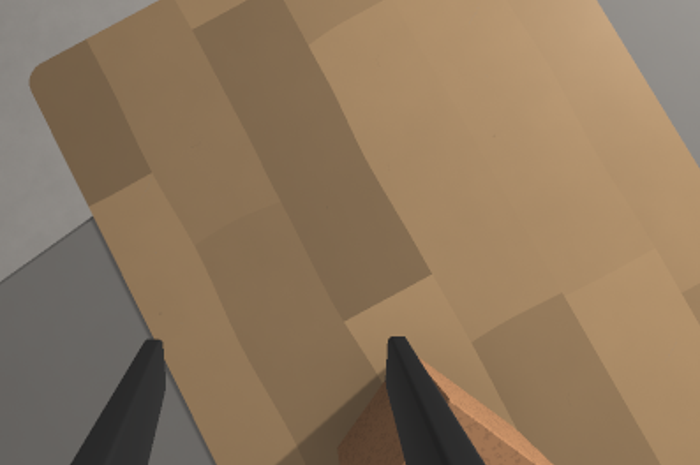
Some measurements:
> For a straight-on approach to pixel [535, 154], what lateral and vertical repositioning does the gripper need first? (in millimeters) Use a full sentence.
The alignment correction needed for pixel [535, 154] in the gripper's own frame is 141 mm to the right and 16 mm up.
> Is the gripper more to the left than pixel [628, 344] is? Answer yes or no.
yes
